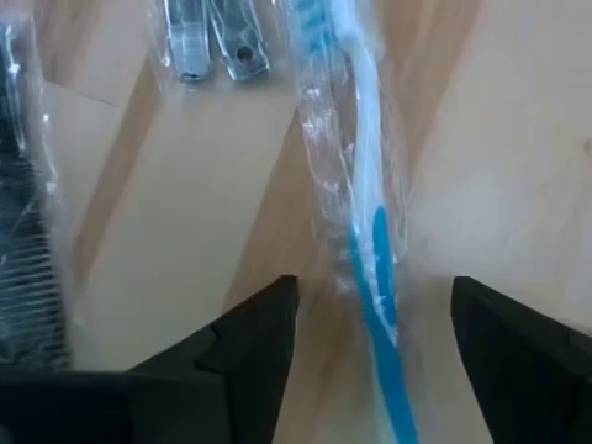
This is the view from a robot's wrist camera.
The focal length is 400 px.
Q: How far is the blue-white toothbrush at pixel x=329, y=32 from where the picture was taken?
(A) 106 mm
(B) 167 mm
A: (A) 106 mm
Q: Give the distance from the end effector fingertips to the dark grey comb at pixel x=4, y=326.
(A) 142 mm
(B) 98 mm
A: (B) 98 mm
Q: Looking at the image, how far left or right of the fingertips is the blue-white toothbrush at pixel x=329, y=32?
A: 12 mm to the left
Q: Tell me the up/down offset of the blue-white toothbrush at pixel x=329, y=32 relative to the end effector's line of sight in the wrist image.
(A) 66 mm up
(B) 66 mm down
A: (A) 66 mm up
